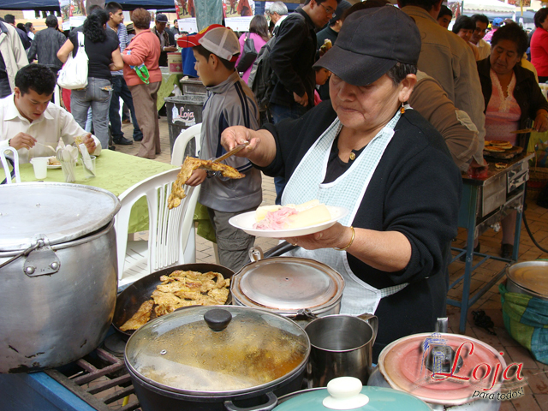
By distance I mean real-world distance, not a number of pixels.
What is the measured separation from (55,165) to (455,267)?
3.71 metres

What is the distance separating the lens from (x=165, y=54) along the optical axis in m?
11.7

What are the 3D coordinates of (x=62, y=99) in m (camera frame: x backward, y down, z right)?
(-7.06, -1.71, -3.43)

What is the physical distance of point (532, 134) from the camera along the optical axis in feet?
17.1

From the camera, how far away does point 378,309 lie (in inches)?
59.1

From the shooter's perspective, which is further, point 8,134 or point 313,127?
point 8,134

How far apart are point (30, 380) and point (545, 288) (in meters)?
2.96

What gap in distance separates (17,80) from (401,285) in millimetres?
3123

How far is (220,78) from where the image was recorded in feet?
10.0

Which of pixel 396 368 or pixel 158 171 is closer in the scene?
pixel 396 368

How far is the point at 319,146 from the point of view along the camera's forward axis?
1702 mm

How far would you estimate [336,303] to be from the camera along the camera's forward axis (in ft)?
4.05

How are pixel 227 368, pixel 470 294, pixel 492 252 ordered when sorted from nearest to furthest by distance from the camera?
pixel 227 368
pixel 470 294
pixel 492 252

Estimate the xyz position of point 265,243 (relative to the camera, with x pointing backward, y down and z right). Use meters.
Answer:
(-4.89, 0.43, -0.09)

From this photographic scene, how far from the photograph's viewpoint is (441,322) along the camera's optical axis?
1.13m

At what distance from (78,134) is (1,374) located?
2693 mm

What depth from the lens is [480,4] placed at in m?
11.9

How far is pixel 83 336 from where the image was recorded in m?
1.20

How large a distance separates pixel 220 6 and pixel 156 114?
3.87 meters

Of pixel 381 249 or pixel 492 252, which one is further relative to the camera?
pixel 492 252

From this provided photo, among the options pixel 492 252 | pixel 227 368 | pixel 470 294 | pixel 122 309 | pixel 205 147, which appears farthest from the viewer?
pixel 492 252

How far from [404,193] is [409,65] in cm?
42

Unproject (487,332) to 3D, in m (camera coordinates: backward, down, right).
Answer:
(-3.37, 0.98, 1.65)
